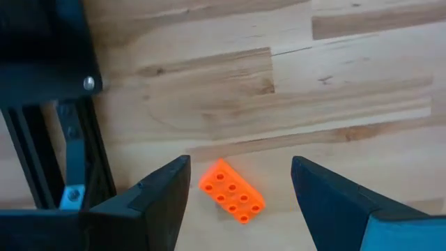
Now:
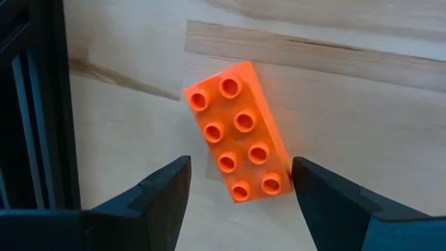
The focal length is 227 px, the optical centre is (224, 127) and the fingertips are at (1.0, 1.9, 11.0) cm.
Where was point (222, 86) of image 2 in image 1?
[217, 178]
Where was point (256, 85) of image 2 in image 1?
[231, 169]
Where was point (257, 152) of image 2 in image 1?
[243, 197]
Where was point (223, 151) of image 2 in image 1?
[228, 204]
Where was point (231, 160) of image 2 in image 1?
[234, 206]
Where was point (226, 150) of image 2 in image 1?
[230, 203]
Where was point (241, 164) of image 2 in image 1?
[238, 206]
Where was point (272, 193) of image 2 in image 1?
[256, 211]
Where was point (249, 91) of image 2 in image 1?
[228, 174]
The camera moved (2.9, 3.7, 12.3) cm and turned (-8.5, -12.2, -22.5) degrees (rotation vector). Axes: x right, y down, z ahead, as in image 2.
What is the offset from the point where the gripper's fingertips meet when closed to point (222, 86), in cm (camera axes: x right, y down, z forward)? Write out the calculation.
In image 1: (217, 178)
Lens distortion: small
With the camera's turn undone = (217, 178) rotated by (8.5, 12.2, 22.5) degrees = (252, 147)
Shift in y = 147 - 86 = 61 px
Pixels from centre = 147 - 127 = 20 px
Depth = (focal length · move down - pixels from centre · move ahead) / shift = (227 · 3.7 - 20 · 12.3) / 61 = (839.9 - 246) / 61 = 593.9 / 61 = 9.7 cm
Right of the camera = (x - centre x) · depth / focal length = (222 - 224) · 9.7 / 227 = -0.1 cm
Down from the camera = (y - centre y) · depth / focal length = (86 - 127) · 9.7 / 227 = -1.8 cm
From the fingertips = (right, down, depth) - fingertips = (-0.1, -1.8, 9.7) - (1.0, 1.9, 11.0) = (-1.1, -3.7, -1.3) cm
Would the fingertips close on that exact spot? no
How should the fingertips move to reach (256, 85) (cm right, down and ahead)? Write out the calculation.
In image 1: (231, 169)
Lens distortion: small
With the camera's turn undone = (231, 169) rotated by (8.5, 12.2, 22.5) degrees = (268, 145)
Shift in y = 145 - 85 = 60 px
Pixels from centre = 145 - 127 = 18 px
Depth = (focal length · move down - pixels from centre · move ahead) / shift = (227 · 3.7 - 18 · 12.3) / 60 = (839.9 - 221.4) / 60 = 618.5 / 60 = 10.3 cm
Right of the camera = (x - centre x) · depth / focal length = (256 - 224) · 10.3 / 227 = 1.5 cm
Down from the camera = (y - centre y) · depth / focal length = (85 - 127) · 10.3 / 227 = -1.9 cm
From the fingertips = (right, down, depth) - fingertips = (1.5, -1.9, 10.3) - (1.0, 1.9, 11.0) = (0.5, -3.8, -0.7) cm
Would the fingertips close on that exact spot? no
